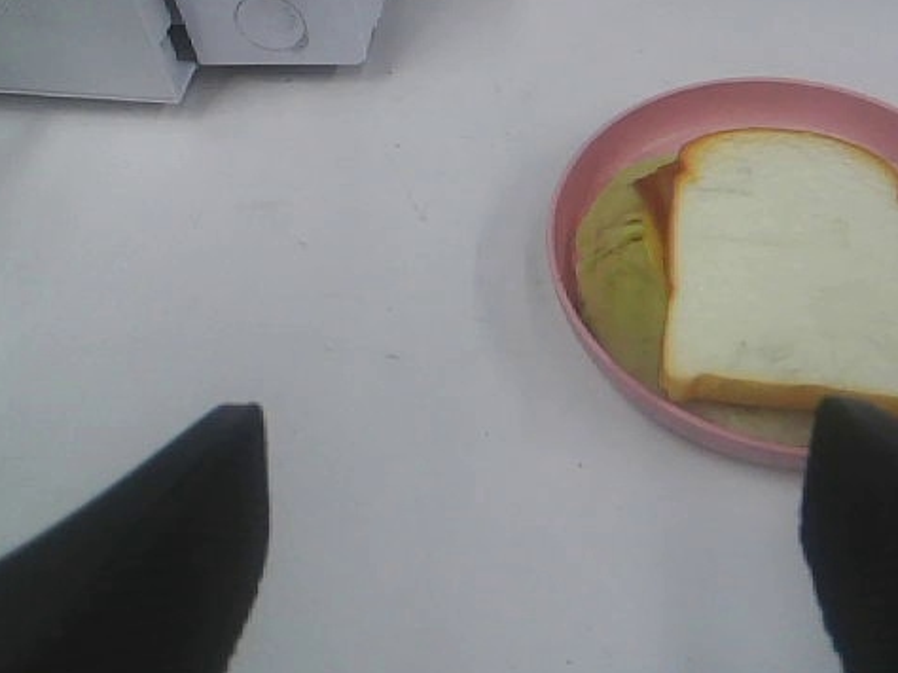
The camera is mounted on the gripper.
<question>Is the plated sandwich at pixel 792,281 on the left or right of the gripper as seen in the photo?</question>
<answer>right</answer>
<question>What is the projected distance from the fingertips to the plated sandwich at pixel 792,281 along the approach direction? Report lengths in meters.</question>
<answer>about 0.239 m</answer>
